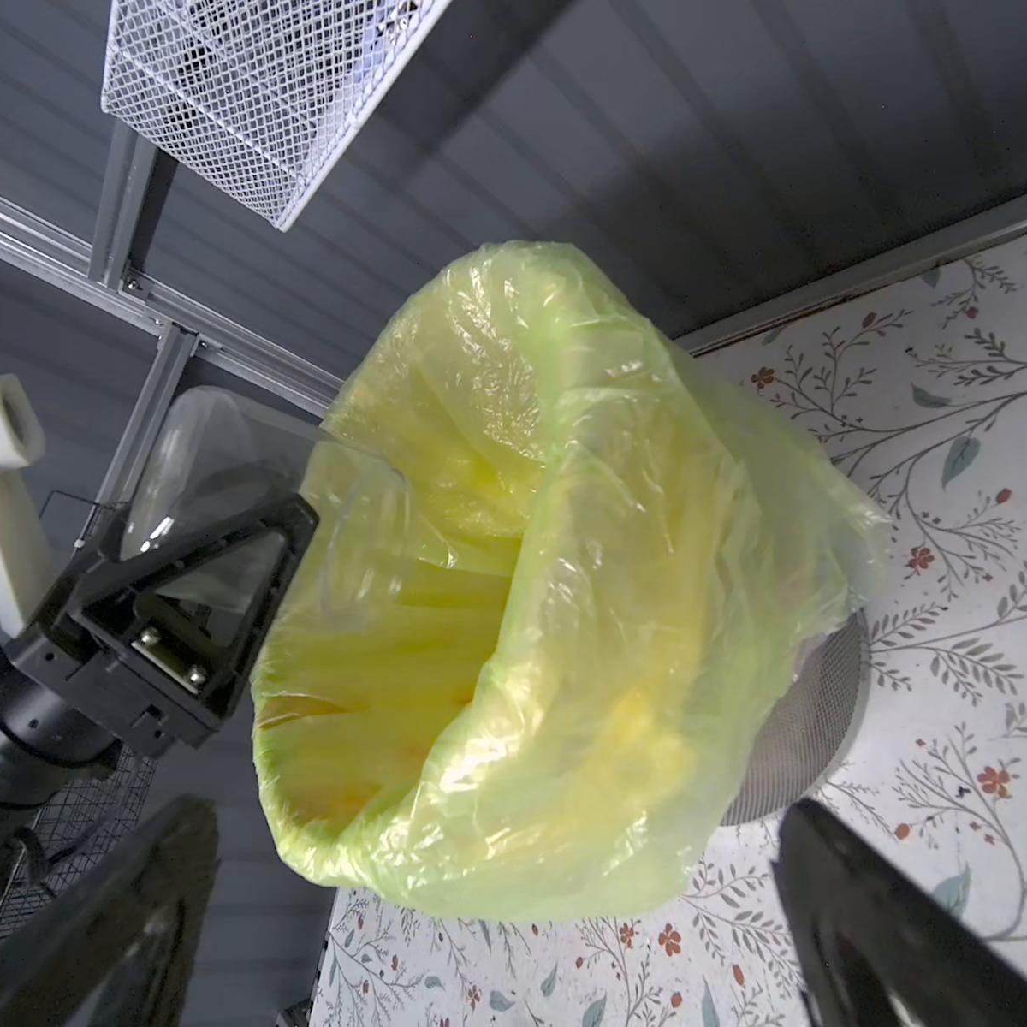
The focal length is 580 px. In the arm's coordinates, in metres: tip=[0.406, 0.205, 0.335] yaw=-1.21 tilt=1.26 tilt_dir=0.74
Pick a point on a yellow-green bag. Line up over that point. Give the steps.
Yellow-green bag: pixel (505, 736)
Spot straight below the gripper: (1026, 914)
Error right in the image ≈ -0.045 m
Error up in the image ≈ 0.031 m
Image right, in the arm's axes = (cos(yaw), sin(yaw)) = (cos(-1.21), sin(-1.21)) = (0.353, -0.936)
Image up, in the arm's axes = (-sin(yaw), cos(yaw)) = (0.936, 0.353)
Move = error right * image right + error up * image up = -0.045 * (0.353, -0.936) + 0.031 * (0.936, 0.353) = (0.013, 0.053) m
New position = tip + move = (0.406, 0.205) + (0.013, 0.053) = (0.419, 0.258) m
Distance to move = sqrt(0.013^2 + 0.053^2) = 0.055 m
Lined up before the move (within 0.02 m)? 0.055 >= 0.02, so no
